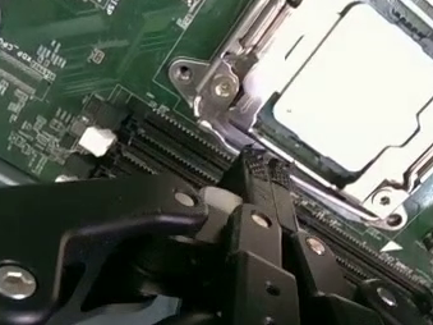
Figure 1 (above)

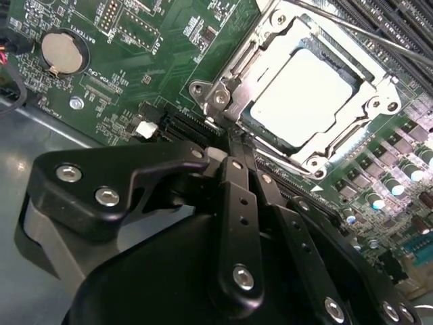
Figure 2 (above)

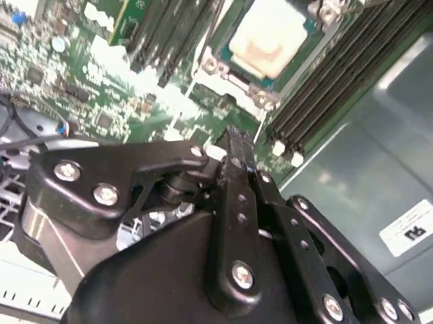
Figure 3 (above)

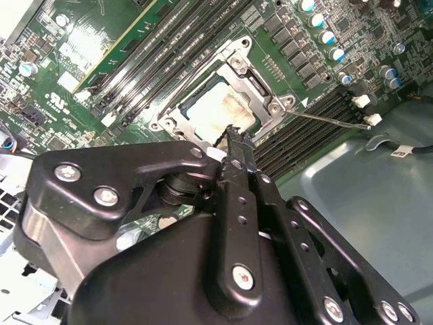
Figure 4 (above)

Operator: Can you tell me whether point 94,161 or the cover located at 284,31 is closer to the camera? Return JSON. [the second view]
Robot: {"value": "point 94,161"}
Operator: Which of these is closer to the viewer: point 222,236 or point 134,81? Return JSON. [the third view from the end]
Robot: {"value": "point 222,236"}
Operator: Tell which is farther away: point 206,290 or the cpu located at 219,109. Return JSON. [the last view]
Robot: {"value": "cpu located at 219,109"}
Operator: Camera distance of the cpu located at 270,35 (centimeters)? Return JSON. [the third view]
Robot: {"value_cm": 18.0}
